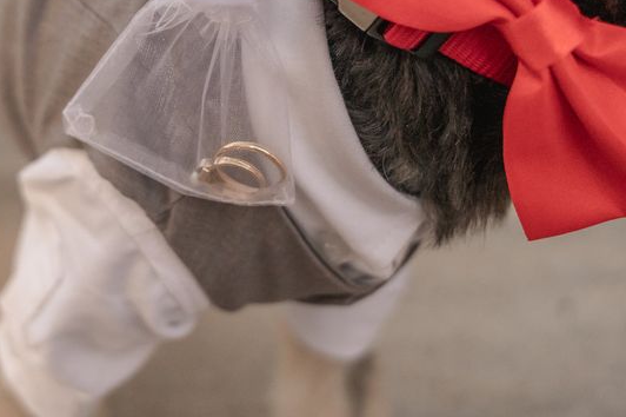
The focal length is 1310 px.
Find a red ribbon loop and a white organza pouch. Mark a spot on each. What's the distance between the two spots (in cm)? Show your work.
Red ribbon loop: pixel (546, 32), depth ≈ 32.8 cm
White organza pouch: pixel (201, 60), depth ≈ 35.9 cm
Difference in the image plane ≈ 8.8 cm
Depth difference = 35.9 − 32.8 = 3.1 cm
Total distance = √(difference in the image plane² + depth difference²) = √(8.8² + 3.1²) = 9.3 cm
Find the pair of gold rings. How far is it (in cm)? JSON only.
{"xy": [242, 167], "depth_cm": 36.7}
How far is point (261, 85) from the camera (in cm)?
35.4
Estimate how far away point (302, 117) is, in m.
0.361
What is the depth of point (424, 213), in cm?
39.0
